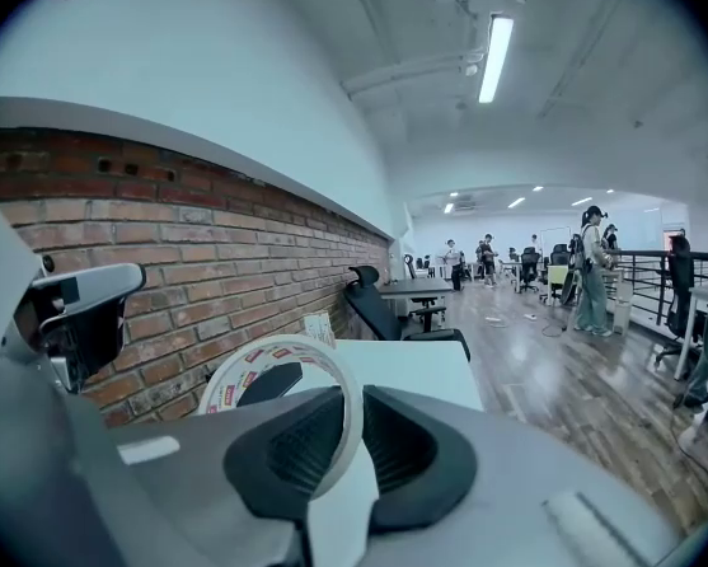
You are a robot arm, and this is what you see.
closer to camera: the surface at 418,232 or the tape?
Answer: tape
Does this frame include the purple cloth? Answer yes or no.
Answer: No.
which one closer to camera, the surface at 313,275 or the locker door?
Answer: Not found.
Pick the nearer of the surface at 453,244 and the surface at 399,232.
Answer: surface at 399,232
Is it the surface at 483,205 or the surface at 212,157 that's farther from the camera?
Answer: surface at 483,205
